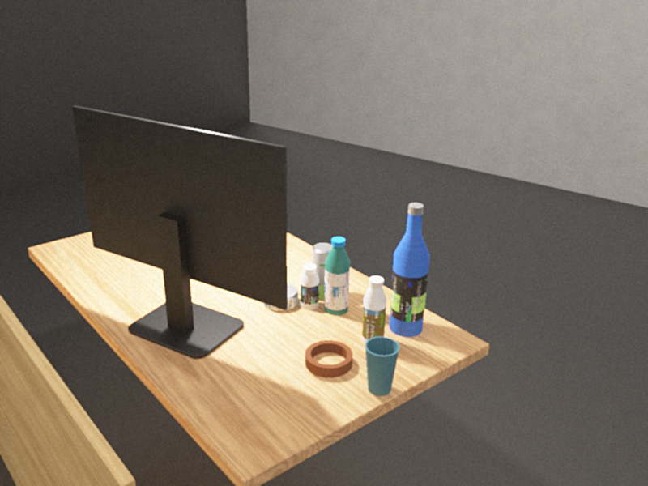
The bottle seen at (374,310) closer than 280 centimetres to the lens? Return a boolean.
true

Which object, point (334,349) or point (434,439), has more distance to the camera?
point (434,439)

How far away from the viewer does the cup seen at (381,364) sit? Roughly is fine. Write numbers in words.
one hundred twenty-one centimetres

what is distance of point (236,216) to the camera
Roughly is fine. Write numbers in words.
one hundred twenty-five centimetres

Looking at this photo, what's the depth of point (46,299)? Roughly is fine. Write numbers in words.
two hundred seventy-four centimetres

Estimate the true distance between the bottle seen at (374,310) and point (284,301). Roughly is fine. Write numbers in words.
twenty-one centimetres

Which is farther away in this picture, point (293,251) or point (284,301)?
point (293,251)

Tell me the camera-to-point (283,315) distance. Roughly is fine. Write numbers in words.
one hundred fifty-two centimetres

